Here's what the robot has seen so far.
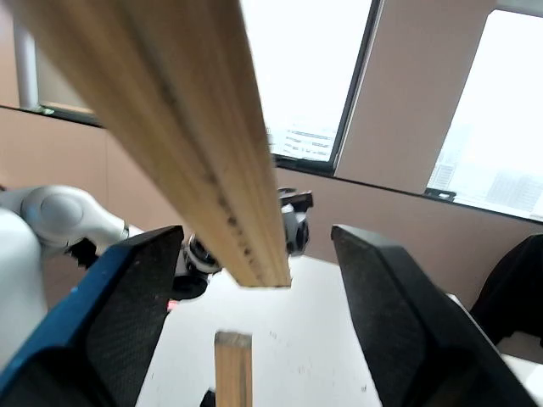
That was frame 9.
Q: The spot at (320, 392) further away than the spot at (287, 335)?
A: No
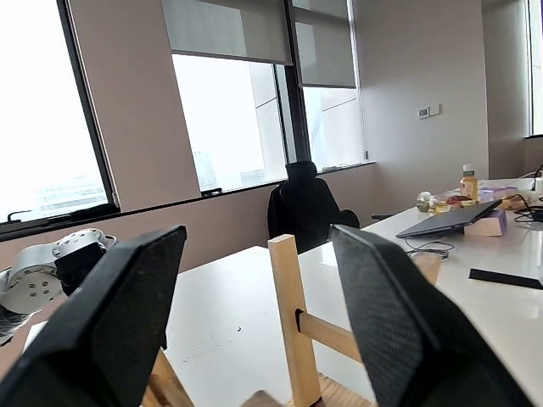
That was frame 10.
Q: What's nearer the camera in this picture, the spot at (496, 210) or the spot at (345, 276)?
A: The spot at (345, 276)
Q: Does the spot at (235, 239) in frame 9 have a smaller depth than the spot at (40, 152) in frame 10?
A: Yes
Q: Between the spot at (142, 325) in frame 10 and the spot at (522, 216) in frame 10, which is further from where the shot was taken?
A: The spot at (522, 216) in frame 10
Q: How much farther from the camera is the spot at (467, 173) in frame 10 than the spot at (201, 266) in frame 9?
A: 75.0 centimeters
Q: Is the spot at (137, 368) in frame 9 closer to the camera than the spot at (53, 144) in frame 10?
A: Yes
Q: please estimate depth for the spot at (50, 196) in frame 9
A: 30.4 centimeters
